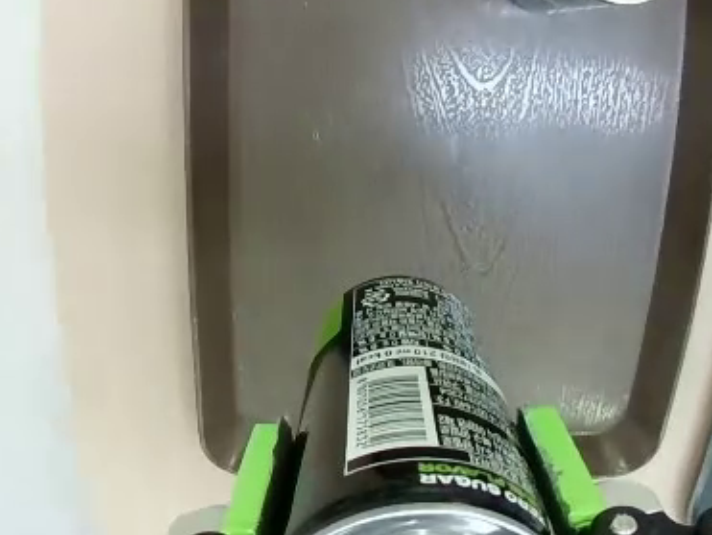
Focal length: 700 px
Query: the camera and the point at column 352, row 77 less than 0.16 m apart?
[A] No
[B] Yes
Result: [A] No
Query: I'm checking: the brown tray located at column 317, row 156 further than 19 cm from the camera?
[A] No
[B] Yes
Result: [B] Yes
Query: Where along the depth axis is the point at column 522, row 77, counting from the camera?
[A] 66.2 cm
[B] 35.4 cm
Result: [B] 35.4 cm
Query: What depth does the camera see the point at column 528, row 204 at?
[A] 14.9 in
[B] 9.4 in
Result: [A] 14.9 in
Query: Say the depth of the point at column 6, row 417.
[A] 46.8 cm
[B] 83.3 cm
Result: [A] 46.8 cm
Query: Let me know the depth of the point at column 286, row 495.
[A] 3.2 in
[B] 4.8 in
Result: [B] 4.8 in
